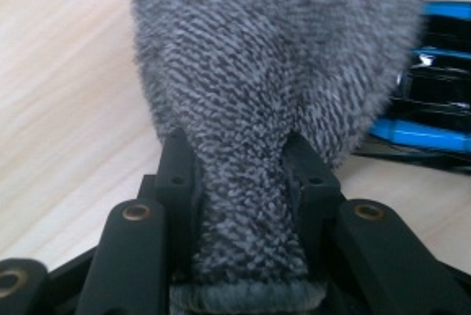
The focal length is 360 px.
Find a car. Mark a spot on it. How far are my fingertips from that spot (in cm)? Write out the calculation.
Where the fingertips would meet: at (227, 157), depth ≈ 11.4 cm
Car: at (460, 123), depth ≈ 12.5 cm
Forward = object depth - fingertip depth = 12.5 - 11.4 = 1.1 cm
Right of the fingertips ≈ 8.4 cm
Down from the fingertips ≈ -1.1 cm
Distance = sqrt(forward^2 + right^2 + down^2) = sqrt(1.1^2 + 8.4^2 + (-1.1)^2) = 8.5 cm
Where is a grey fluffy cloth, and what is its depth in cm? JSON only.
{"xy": [277, 20], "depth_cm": 9.1}
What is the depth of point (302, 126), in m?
0.09
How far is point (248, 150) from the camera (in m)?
0.08
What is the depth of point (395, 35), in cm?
9.2
